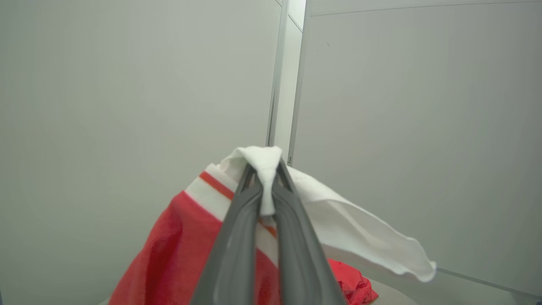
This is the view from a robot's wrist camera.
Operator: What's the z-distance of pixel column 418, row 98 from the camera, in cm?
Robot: 64.3cm
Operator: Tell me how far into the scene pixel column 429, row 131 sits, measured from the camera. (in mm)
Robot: 634mm
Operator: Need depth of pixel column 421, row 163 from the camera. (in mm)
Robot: 649mm
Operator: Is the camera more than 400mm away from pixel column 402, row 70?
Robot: yep
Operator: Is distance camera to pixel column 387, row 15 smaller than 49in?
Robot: yep
